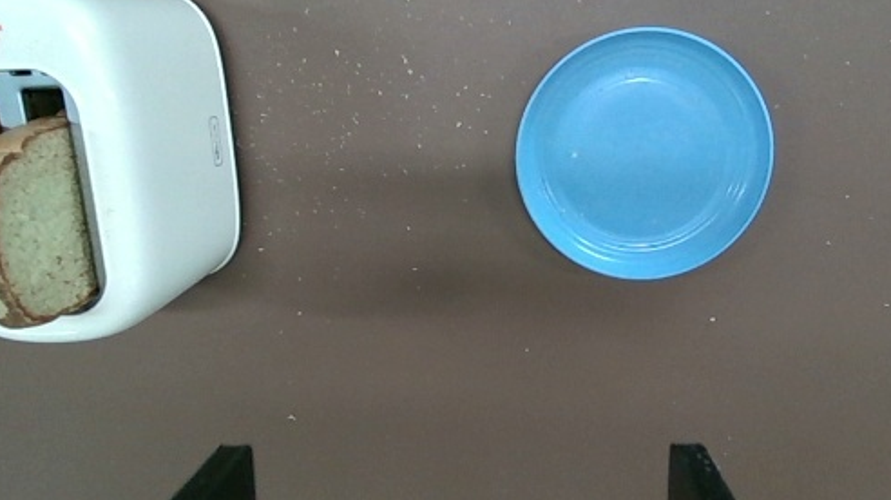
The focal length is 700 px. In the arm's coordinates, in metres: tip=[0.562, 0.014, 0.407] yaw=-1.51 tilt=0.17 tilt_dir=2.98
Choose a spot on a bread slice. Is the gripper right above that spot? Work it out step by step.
Bread slice: pixel (20, 216)
Going straight down, the gripper lands at: (513, 142)
Error right in the image: about -0.255 m
Error up in the image: about 0.003 m
Image right, in the arm's axes = (cos(yaw), sin(yaw)) = (cos(-1.51), sin(-1.51)) = (0.061, -0.998)
Image up, in the arm's axes = (-sin(yaw), cos(yaw)) = (0.998, 0.061)
Move = error right * image right + error up * image up = -0.255 * (0.061, -0.998) + 0.003 * (0.998, 0.061) = (-0.013, 0.255) m
Goal = tip + move = (0.562, 0.014) + (-0.013, 0.255) = (0.549, 0.269) m
Length of the move = sqrt((-0.013)^2 + 0.255^2) = 0.255 m
Lined up (within 0.02 m)? 0.255 >= 0.02, so no
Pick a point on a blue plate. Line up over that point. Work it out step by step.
Blue plate: pixel (643, 134)
Going straight down, the gripper lands at: (513, 142)
Error right in the image: about 0.104 m
Error up in the image: about 0.006 m
Image right, in the arm's axes = (cos(yaw), sin(yaw)) = (cos(-1.51), sin(-1.51)) = (0.061, -0.998)
Image up, in the arm's axes = (-sin(yaw), cos(yaw)) = (0.998, 0.061)
Move = error right * image right + error up * image up = 0.104 * (0.061, -0.998) + 0.006 * (0.998, 0.061) = (0.012, -0.103) m
Goal = tip + move = (0.562, 0.014) + (0.012, -0.103) = (0.574, -0.089) m
Length of the move = sqrt(0.012^2 + (-0.103)^2) = 0.104 m
Lined up to begin with (within 0.02 m)? 0.104 >= 0.02, so no
